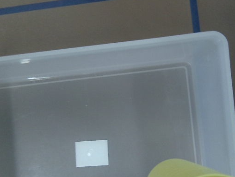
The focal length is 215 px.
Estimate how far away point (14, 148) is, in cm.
30.1
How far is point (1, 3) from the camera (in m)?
0.307
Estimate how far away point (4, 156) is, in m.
0.301
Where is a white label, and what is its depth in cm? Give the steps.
Location: (91, 153)
Edges: (75, 154), (108, 152)
Apparent span = sqrt((108 - 75)^2 + (154 - 152)^2) = 33 px
Real span ≈ 4.5 cm
Depth = focal length * real span / apparent span = 215 * 4.5 / 33 = 29.3 cm
